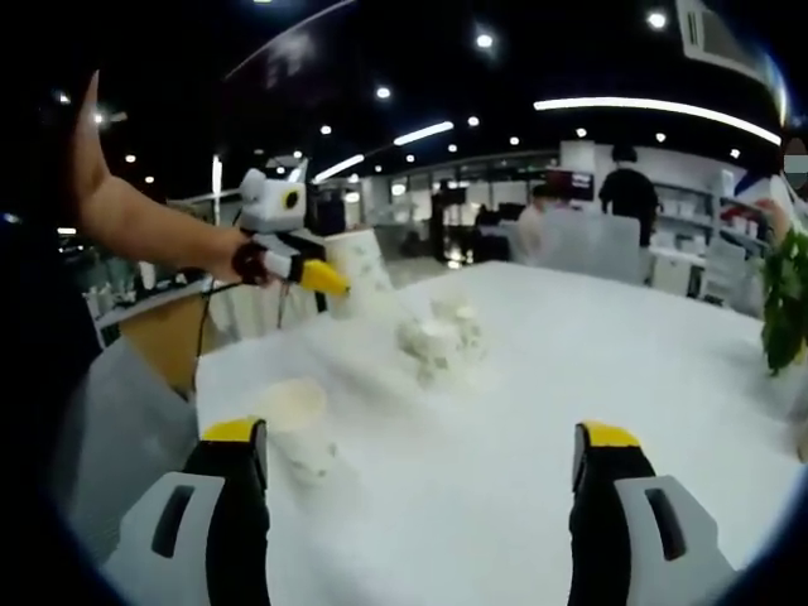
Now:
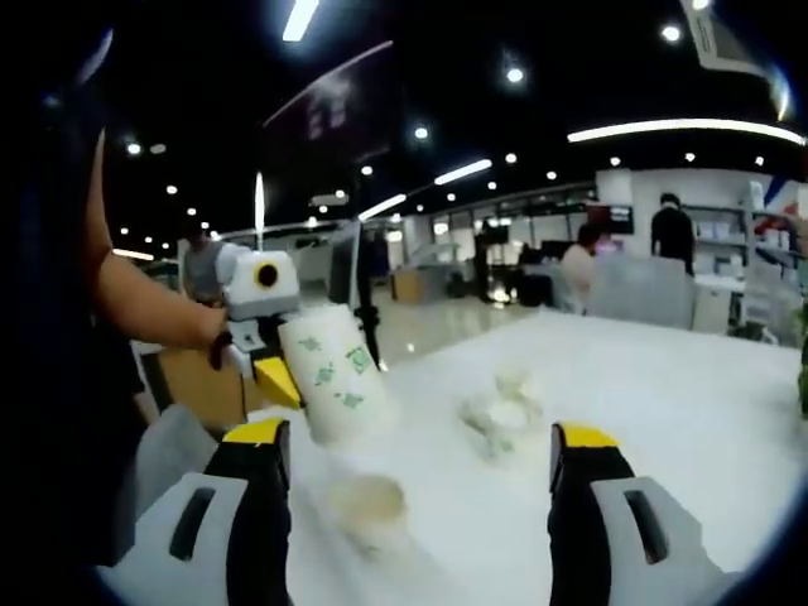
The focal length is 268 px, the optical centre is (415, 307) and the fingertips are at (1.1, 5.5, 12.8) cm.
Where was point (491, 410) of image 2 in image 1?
[423, 327]
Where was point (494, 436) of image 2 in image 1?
[428, 354]
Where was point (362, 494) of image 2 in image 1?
[290, 400]
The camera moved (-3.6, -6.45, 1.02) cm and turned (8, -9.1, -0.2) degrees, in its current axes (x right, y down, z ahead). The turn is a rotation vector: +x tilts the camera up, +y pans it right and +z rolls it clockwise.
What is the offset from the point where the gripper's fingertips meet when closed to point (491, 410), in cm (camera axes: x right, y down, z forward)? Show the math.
Match in image 1: (423, 327)
Lens distortion: too large to triangulate
Depth ≈ 33.4 cm
Right of the camera ≈ 10.3 cm
Down from the camera ≈ 14.1 cm
Offset = (right, down, depth) - fingertips = (10.3, 14.1, 33.4) - (1.1, 5.5, 12.8) = (9.2, 8.6, 20.6) cm
Between the fingers? no
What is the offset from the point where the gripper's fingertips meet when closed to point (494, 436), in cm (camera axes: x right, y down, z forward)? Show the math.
Match in image 1: (428, 354)
Lens distortion: too large to triangulate
Depth ≈ 31.4 cm
Right of the camera ≈ 10.3 cm
Down from the camera ≈ 17.1 cm
Offset = (right, down, depth) - fingertips = (10.3, 17.1, 31.4) - (1.1, 5.5, 12.8) = (9.2, 11.6, 18.6) cm
Between the fingers? no
